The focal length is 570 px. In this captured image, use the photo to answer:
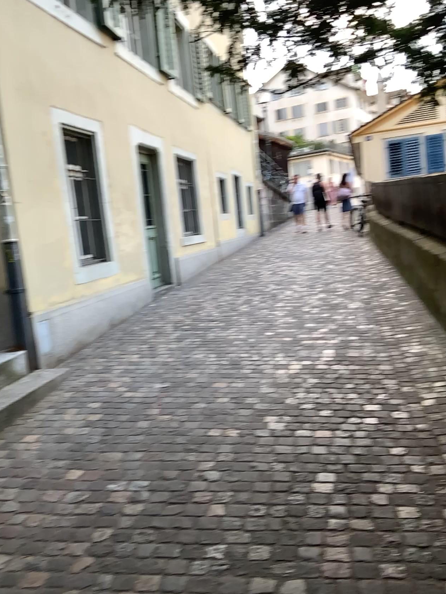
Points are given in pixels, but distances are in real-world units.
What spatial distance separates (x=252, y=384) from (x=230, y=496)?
1.51 metres

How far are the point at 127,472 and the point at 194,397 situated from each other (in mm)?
1054

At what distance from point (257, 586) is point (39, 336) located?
3.27 metres

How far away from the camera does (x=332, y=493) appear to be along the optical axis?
272 centimetres

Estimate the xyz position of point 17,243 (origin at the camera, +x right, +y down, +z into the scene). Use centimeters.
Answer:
(-169, -44, 467)

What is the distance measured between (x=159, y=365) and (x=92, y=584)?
265 centimetres

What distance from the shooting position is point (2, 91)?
4.66 meters

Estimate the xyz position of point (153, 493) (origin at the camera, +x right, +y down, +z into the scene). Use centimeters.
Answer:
(-34, 97, 284)

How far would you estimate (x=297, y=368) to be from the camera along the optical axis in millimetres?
4492

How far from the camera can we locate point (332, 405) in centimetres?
373

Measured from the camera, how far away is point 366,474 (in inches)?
113

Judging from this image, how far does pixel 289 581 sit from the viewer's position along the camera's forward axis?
216cm

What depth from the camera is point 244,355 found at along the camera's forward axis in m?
4.96

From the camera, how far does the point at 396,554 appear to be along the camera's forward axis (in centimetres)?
227

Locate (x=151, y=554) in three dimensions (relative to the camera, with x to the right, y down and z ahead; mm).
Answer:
(-295, 1061, 2367)

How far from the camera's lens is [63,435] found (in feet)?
11.7

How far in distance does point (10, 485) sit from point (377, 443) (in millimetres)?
1992
